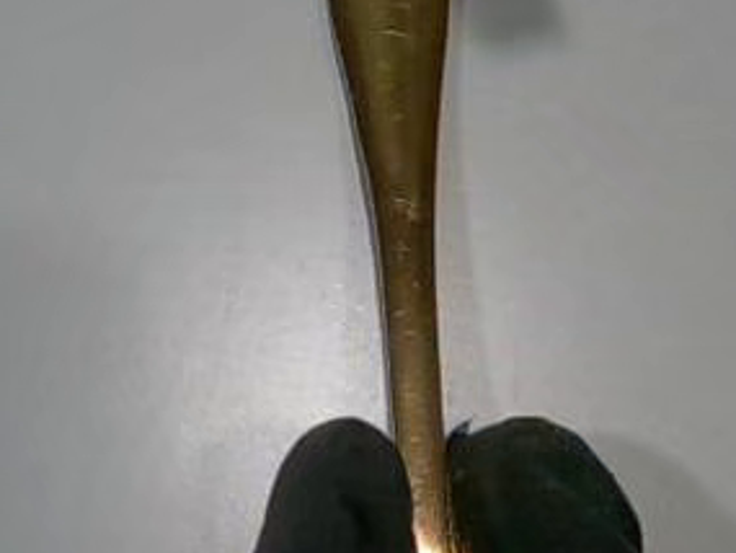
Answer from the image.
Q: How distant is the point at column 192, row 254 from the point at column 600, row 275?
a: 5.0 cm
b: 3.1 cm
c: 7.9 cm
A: a: 5.0 cm
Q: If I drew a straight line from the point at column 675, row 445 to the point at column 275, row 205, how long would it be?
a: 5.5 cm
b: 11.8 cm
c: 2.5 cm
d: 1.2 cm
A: a: 5.5 cm
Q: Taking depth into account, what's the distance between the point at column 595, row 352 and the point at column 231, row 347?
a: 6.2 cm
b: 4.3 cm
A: b: 4.3 cm
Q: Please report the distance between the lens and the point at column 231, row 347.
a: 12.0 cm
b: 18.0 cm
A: a: 12.0 cm
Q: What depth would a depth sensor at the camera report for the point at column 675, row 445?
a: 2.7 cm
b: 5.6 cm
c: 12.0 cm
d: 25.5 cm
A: c: 12.0 cm
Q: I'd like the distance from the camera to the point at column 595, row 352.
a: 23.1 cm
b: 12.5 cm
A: b: 12.5 cm
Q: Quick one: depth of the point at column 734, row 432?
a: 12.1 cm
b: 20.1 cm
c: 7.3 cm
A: a: 12.1 cm
